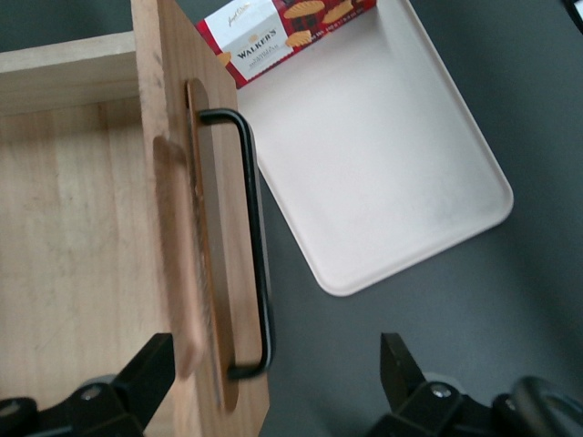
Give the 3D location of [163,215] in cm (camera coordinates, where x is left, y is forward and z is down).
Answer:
(6.7, 17.8, -0.2)

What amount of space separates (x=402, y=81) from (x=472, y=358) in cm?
37.0

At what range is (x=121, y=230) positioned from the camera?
0.956ft

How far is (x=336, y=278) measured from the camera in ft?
1.557

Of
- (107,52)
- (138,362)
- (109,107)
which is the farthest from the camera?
(109,107)

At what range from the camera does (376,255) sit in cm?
46.6

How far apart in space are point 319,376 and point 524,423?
0.437 metres

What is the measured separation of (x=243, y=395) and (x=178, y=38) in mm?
238

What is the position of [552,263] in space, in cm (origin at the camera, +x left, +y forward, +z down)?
(-31.9, 43.3, 5.6)

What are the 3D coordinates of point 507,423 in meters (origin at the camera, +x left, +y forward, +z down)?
(-0.052, 0.085, 0.050)

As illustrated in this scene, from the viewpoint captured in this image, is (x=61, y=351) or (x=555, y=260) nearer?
(x=61, y=351)

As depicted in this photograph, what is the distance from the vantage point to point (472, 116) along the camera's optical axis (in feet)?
1.421

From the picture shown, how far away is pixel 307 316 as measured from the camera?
1.590 ft

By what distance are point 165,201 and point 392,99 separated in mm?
364

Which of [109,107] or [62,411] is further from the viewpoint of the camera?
[109,107]

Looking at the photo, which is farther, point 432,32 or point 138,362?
point 432,32

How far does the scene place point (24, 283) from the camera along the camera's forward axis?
30.5 cm

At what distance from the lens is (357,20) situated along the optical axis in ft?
1.494

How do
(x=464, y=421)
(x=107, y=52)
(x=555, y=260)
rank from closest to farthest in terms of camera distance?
(x=464, y=421), (x=107, y=52), (x=555, y=260)

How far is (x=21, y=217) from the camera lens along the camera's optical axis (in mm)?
305

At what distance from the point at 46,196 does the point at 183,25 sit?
0.197 m

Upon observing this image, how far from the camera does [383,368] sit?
0.437 ft

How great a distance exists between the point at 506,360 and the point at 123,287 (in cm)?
45.8
